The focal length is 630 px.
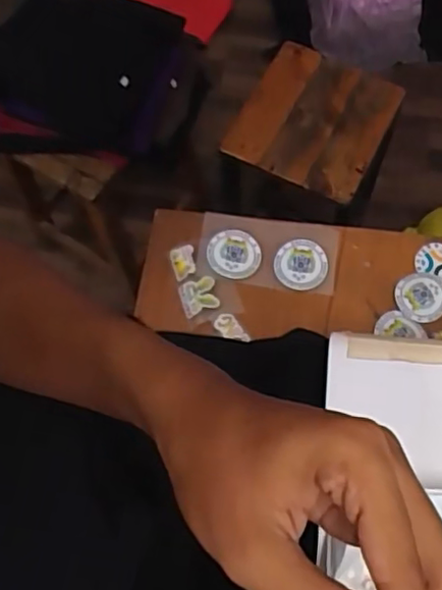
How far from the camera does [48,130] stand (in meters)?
1.139

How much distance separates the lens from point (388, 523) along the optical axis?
0.703 feet

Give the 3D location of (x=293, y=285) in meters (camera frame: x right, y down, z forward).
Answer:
(0.093, -0.013, 0.782)

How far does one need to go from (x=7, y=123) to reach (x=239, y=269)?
0.589 m

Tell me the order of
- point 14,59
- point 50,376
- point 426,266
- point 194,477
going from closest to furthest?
point 194,477 < point 50,376 < point 426,266 < point 14,59

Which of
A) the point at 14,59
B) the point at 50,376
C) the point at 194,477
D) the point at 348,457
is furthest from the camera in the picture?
the point at 14,59

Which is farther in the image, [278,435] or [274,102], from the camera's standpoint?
[274,102]

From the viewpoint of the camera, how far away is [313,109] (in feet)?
4.013

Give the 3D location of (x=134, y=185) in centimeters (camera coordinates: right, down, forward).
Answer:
(-23.6, -31.2, 181.9)

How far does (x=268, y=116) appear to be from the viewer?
1200 millimetres

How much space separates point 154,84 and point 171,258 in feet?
1.415

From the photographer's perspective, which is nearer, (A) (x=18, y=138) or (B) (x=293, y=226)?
(B) (x=293, y=226)

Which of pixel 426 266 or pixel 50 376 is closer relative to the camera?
pixel 50 376

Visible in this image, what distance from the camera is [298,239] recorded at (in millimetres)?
807

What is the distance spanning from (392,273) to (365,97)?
580mm

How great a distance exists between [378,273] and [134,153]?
52.2 cm

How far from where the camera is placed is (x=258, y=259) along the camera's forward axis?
0.805m

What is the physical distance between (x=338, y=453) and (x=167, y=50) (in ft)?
3.213

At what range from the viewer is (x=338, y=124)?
120.8cm

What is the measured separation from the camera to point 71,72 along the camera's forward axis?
3.694 ft

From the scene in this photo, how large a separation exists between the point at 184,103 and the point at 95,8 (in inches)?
9.25

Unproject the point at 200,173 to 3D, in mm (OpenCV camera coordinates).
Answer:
(-52, -335, 1735)

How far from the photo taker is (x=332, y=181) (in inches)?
45.15
